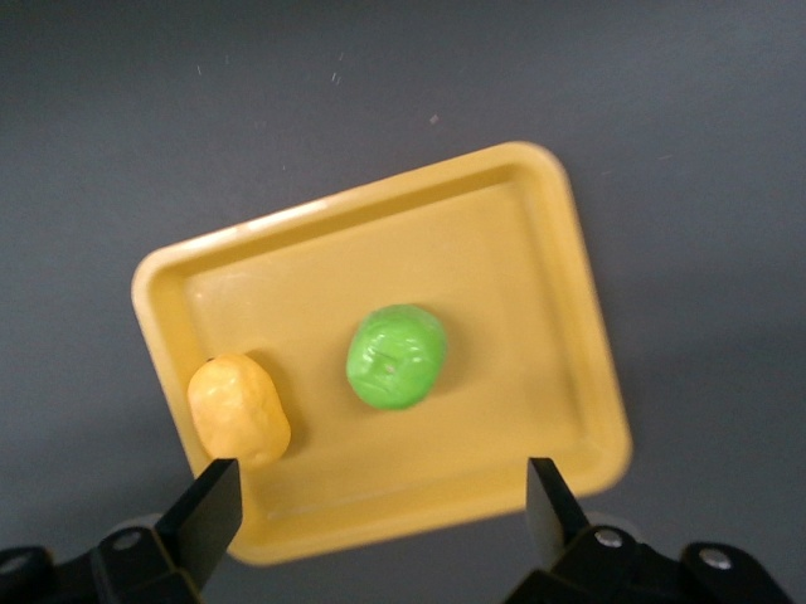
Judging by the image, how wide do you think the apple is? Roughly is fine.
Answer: 62mm
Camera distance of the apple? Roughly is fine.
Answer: 312mm
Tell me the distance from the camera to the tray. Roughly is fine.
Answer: 361mm
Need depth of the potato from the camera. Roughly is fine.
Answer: 343mm
